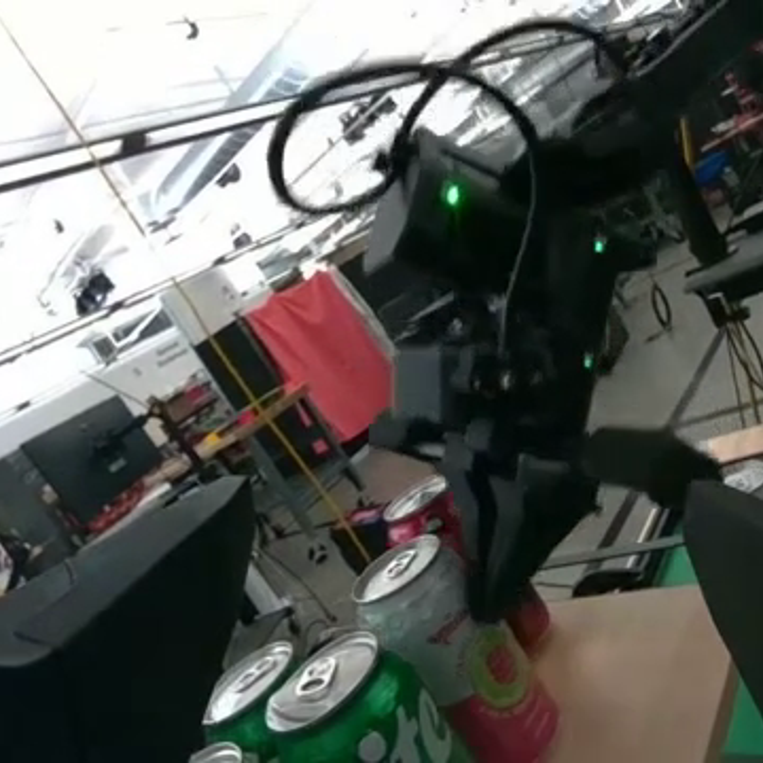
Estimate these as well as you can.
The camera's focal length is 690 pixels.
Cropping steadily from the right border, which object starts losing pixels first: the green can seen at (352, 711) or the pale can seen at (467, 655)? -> The pale can
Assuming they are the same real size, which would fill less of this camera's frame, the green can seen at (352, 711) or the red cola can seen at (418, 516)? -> The red cola can
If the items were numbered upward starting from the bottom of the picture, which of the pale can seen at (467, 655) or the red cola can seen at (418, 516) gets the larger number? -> The red cola can
